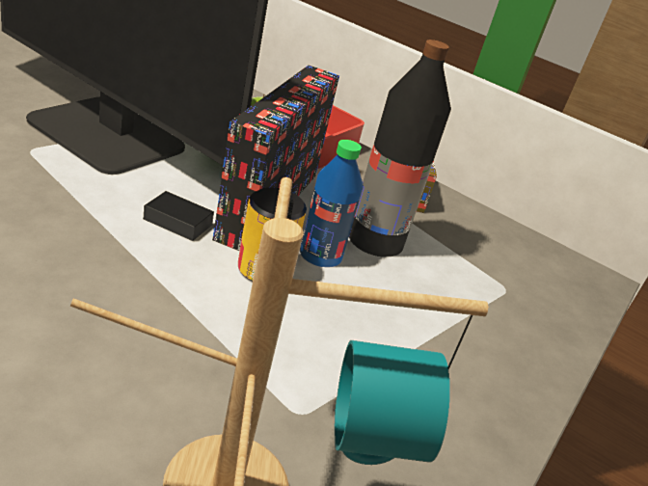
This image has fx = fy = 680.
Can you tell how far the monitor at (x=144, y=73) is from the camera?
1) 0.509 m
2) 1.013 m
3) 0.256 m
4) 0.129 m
2
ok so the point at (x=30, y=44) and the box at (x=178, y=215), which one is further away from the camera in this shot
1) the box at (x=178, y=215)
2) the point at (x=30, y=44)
2
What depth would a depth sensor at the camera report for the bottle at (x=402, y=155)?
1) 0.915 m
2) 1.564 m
1
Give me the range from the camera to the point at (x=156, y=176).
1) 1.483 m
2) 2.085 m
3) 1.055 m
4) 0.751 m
3
